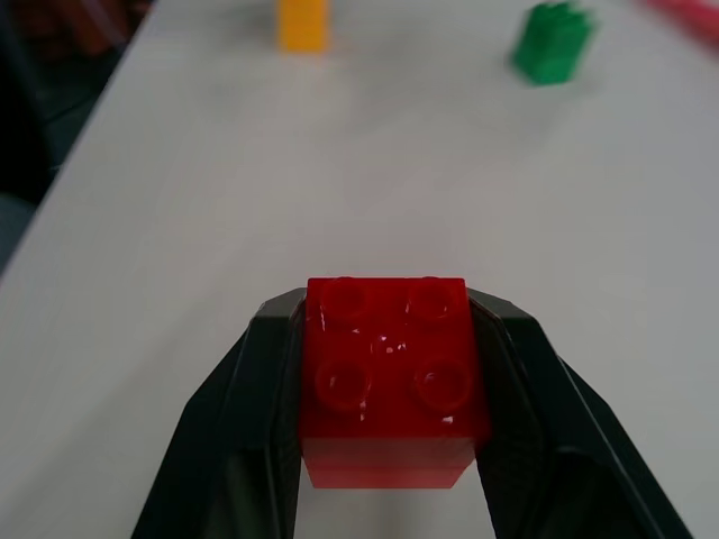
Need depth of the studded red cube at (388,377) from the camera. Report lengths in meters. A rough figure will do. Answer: 0.08 m
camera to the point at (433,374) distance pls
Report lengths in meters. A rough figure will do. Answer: 0.08 m
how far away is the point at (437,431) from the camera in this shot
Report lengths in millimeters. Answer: 72 mm
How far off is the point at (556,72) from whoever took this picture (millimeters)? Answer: 278 mm
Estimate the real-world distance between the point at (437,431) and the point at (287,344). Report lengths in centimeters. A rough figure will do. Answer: 3 cm
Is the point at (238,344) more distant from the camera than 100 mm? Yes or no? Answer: no
